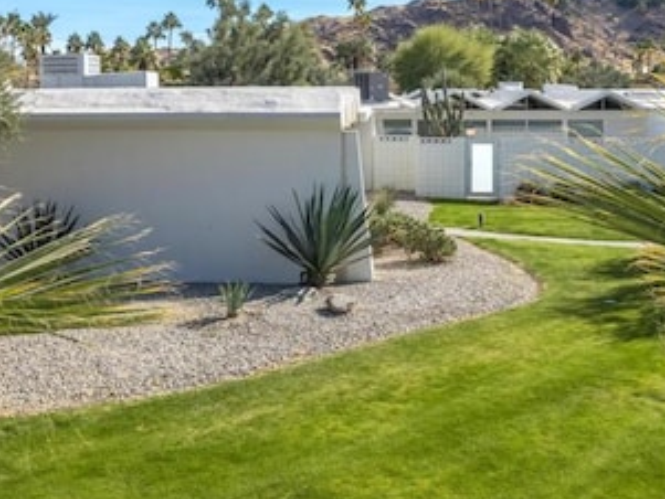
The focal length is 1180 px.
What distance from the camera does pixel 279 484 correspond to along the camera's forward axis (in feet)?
30.7

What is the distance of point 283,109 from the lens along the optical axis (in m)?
17.6

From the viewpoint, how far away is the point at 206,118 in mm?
17488

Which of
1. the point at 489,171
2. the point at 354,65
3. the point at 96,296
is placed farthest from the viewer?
the point at 354,65

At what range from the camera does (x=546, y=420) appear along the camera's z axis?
11.0m

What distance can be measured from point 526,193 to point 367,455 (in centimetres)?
558

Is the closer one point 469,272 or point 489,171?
point 469,272

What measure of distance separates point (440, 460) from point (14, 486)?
3.53 meters

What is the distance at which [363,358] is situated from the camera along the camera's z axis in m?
13.3

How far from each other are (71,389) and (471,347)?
4690 mm

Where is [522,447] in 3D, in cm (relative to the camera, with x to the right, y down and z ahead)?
(166, 173, 1028)

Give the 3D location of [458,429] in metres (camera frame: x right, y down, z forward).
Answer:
(1.16, 1.66, 10.79)

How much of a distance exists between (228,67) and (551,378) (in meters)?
31.4

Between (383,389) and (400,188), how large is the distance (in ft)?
65.2

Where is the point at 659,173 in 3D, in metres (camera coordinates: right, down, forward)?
(1.24, -0.29, 4.51)

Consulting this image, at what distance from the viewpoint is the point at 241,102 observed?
1803 cm

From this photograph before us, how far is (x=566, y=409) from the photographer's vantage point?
11342 millimetres

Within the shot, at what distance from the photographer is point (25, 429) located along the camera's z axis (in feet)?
35.0

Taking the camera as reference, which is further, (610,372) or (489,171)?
(489,171)

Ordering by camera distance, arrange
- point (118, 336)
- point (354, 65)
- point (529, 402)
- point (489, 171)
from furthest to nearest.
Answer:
point (354, 65), point (489, 171), point (118, 336), point (529, 402)

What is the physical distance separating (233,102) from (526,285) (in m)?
5.24

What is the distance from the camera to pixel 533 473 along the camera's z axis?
9629 mm

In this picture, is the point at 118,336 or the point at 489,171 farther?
the point at 489,171
